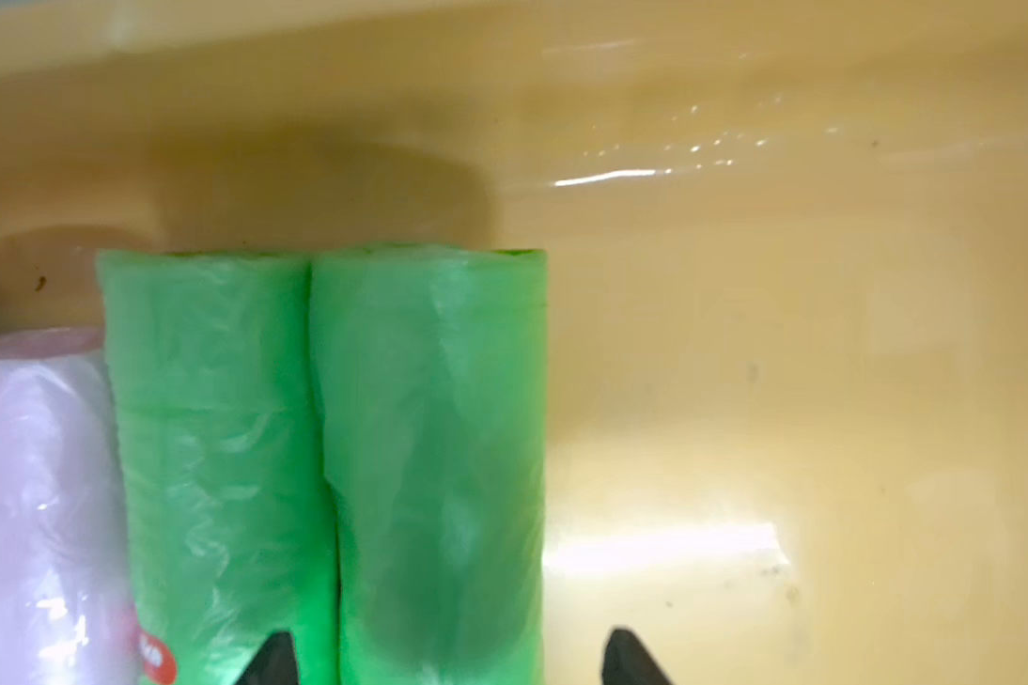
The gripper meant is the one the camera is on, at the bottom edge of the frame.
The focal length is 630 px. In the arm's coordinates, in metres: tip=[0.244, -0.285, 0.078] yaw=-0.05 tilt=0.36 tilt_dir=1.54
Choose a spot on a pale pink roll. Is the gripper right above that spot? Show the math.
Pale pink roll: at (22, 533)
Spot straight below the gripper: (454, 631)
Gap right in the picture ≈ -0.082 m
Gap up in the picture ≈ 0.006 m
Picture right, in the arm's axes = (cos(yaw), sin(yaw)) = (cos(-0.05), sin(-0.05)) = (0.999, -0.050)
Picture up, in the arm's axes = (-sin(yaw), cos(yaw)) = (0.050, 0.999)
Move = gap right × picture right + gap up × picture up = -0.082 × (0.999, -0.050) + 0.006 × (0.050, 0.999) = (-0.082, 0.010) m
Target = tip + move = (0.244, -0.285) + (-0.082, 0.010) = (0.162, -0.275) m
Length of the move = √((-0.082)² + 0.010²) = 0.083 m
Lined up (within 0.02 m)? 0.083 ≥ 0.02, so no
